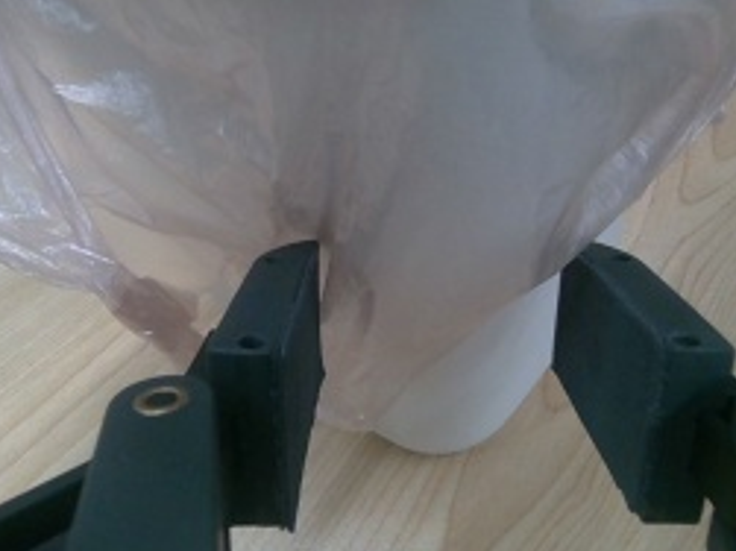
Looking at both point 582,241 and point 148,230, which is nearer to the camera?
point 582,241

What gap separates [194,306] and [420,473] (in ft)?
0.26

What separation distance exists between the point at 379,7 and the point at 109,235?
0.09 m

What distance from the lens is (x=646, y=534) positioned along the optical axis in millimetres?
163

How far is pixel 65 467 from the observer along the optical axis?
0.634 ft

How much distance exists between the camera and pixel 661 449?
78mm

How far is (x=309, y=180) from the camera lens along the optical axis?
0.09m

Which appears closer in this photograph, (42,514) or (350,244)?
(42,514)

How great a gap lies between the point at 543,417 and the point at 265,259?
0.391 ft

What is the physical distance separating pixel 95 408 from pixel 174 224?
11.4 centimetres

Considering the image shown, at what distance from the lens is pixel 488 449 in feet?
0.59

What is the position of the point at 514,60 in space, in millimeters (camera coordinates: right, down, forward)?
(20, -30, 87)

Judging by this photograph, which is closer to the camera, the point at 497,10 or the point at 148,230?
the point at 497,10

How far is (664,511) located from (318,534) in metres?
0.11

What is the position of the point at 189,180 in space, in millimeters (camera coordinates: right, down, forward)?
(-29, -16, 103)

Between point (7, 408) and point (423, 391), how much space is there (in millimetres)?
141

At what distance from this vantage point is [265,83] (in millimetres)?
84

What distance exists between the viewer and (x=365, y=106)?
0.08 m

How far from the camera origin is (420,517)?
172 millimetres

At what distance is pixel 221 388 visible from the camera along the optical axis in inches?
2.93

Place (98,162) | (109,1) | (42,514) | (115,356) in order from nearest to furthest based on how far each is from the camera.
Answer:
(42,514), (109,1), (98,162), (115,356)

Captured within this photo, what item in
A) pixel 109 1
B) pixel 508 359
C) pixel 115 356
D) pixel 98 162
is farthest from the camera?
pixel 115 356

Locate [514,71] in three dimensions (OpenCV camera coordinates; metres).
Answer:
(0.021, -0.029, 0.090)
